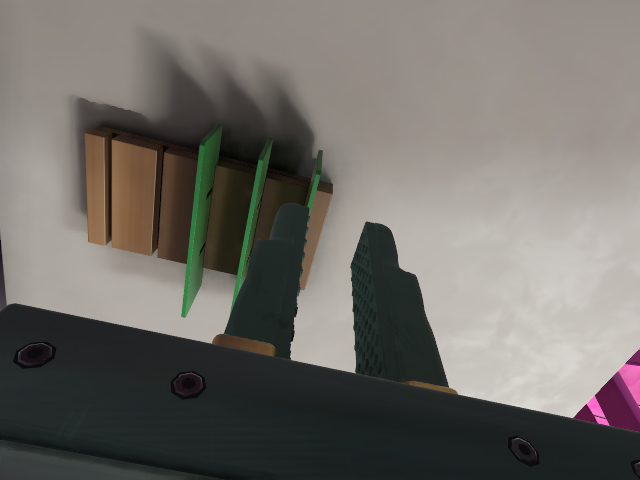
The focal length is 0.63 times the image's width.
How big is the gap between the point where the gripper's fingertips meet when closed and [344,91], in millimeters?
162

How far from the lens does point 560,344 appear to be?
38.5 cm

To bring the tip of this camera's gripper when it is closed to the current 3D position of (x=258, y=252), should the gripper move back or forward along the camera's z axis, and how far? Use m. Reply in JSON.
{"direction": "back", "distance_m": 0.040}

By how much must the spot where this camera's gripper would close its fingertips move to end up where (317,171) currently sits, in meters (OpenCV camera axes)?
(-0.006, -0.041, 0.100)

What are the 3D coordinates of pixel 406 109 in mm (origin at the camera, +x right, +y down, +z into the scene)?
(60, -91, 284)

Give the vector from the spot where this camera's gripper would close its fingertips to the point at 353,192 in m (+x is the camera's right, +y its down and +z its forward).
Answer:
(0.022, -0.035, 0.163)

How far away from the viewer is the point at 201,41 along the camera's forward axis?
0.876ft

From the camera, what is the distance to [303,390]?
0.200 ft

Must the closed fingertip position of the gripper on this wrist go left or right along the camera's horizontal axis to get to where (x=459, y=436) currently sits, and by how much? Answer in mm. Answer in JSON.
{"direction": "right", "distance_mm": 17}

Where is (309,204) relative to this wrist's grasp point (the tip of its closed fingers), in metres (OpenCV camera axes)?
(-0.011, -0.022, 0.110)

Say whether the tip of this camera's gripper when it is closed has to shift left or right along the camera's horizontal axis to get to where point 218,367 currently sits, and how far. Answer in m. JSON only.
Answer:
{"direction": "left", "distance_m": 0.019}

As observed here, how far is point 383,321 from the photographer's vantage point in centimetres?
10.1

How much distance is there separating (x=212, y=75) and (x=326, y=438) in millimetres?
272

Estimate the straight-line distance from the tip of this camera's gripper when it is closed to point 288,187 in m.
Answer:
0.15

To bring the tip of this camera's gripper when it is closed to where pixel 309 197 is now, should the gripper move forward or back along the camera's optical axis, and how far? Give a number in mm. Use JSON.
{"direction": "forward", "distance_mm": 109}

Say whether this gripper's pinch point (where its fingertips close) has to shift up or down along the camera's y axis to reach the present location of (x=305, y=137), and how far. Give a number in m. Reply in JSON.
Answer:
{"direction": "up", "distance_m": 0.073}

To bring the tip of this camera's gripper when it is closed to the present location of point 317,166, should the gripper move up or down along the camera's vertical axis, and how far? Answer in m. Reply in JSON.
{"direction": "up", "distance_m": 0.045}

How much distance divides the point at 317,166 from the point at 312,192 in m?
0.02

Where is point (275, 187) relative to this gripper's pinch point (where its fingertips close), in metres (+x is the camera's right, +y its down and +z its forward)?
(-0.036, -0.036, 0.142)
